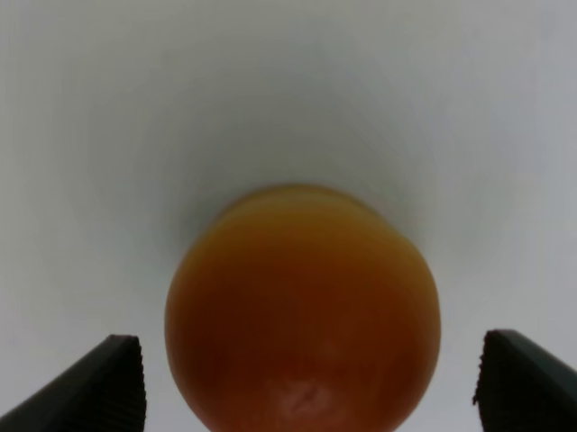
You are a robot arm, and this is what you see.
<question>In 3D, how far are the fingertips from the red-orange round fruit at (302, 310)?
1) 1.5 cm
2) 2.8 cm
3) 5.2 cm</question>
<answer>1</answer>
